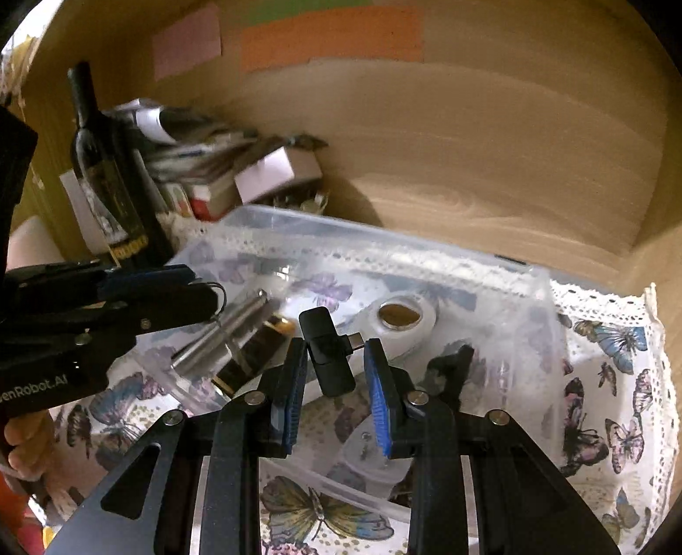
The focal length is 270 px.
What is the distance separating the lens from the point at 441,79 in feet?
0.65

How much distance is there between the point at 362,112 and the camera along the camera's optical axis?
0.25m

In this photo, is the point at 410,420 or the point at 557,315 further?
the point at 557,315

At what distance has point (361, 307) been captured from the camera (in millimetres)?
231

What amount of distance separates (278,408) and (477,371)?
0.16m

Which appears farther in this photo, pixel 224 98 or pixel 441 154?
pixel 224 98

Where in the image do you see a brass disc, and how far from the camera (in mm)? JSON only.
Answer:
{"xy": [399, 317], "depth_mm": 176}

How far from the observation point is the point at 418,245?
256 millimetres

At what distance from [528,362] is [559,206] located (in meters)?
0.18

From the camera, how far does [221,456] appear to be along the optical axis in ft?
0.17

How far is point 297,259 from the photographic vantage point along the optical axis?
0.900ft

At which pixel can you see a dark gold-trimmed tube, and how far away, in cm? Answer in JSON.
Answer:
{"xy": [253, 355], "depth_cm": 18.4}

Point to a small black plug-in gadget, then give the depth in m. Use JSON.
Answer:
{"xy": [329, 355], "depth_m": 0.116}

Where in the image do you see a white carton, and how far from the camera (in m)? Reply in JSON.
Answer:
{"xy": [270, 171], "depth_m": 0.250}

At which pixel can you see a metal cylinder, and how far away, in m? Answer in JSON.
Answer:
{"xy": [227, 329], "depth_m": 0.214}

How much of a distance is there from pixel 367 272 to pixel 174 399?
8.13 inches

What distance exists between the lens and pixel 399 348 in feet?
0.55

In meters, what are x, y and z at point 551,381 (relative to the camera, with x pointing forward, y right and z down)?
(0.157, 0.171, 0.082)

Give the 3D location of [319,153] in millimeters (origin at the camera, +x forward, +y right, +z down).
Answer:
(296, -25, -146)

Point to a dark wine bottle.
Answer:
(104, 167)

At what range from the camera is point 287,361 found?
0.325 feet

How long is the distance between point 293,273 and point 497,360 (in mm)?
204

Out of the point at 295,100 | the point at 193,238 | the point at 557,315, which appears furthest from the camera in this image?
the point at 193,238
